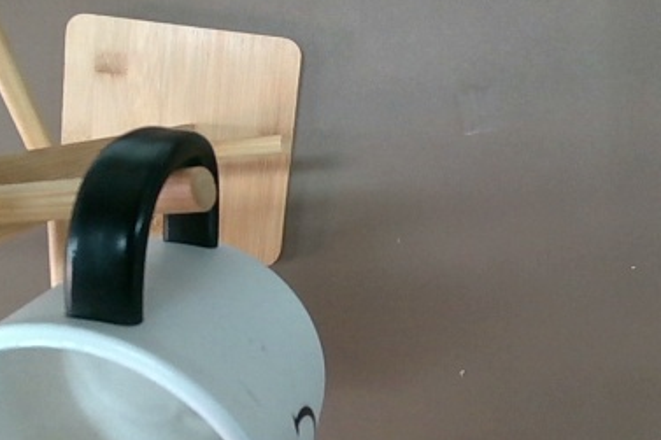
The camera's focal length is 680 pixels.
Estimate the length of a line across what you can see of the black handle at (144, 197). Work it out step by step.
Physical size ~ 4.2 cm
Opposite edges: (138, 324), (148, 126)
Size in the image = sqrt((148 - 138)**2 + (324 - 126)**2) = 198 px
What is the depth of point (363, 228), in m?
0.489
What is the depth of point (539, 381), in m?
0.507
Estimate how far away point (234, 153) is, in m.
0.471
